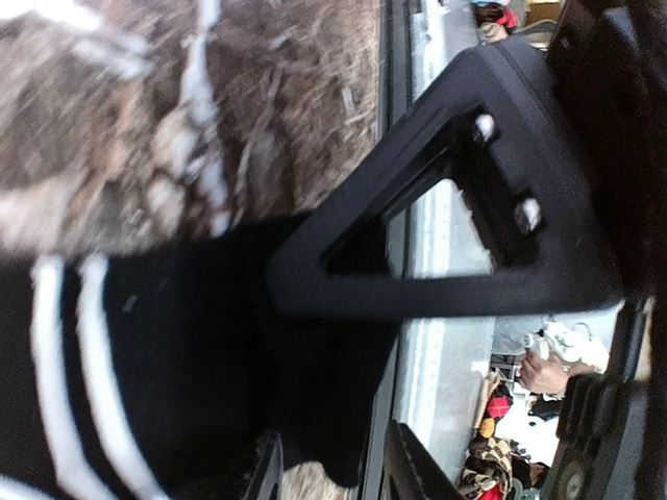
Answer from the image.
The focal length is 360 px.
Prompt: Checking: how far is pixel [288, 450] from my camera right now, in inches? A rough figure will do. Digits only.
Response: 4

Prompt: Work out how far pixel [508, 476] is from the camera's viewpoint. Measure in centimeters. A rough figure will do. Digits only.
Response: 44

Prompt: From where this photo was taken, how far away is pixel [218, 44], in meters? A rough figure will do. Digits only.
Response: 0.08

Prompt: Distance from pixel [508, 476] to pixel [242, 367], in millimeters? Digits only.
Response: 572

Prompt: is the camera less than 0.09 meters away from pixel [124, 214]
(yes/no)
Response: Yes

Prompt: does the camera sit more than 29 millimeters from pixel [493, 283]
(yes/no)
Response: Yes

